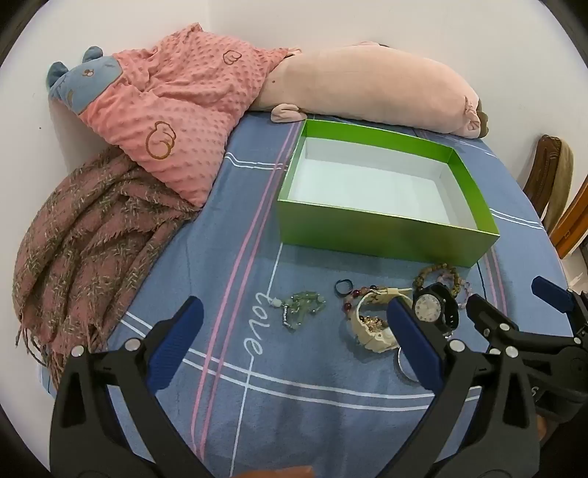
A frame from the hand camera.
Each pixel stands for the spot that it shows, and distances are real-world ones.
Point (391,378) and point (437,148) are 36.1 centimeters apart.
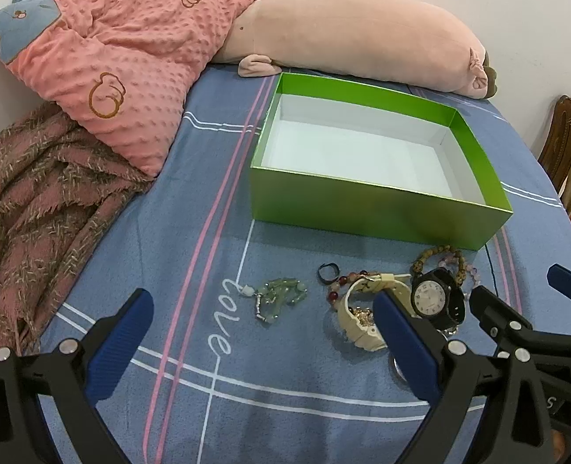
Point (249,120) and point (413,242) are 27.9 centimeters apart.
